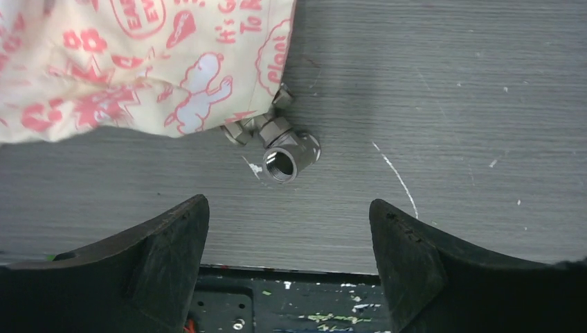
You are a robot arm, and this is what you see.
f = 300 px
1. On which side, left or right, of the fingers is the pink printed cloth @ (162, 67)?
left
2. How far am I from the dark grey fitting, measured at the fingertips, in cm? A rough figure will do.
7
3. How much more forward travel do the fingers need to be level with the pink printed cloth, in cm? A rough figure will do.
10
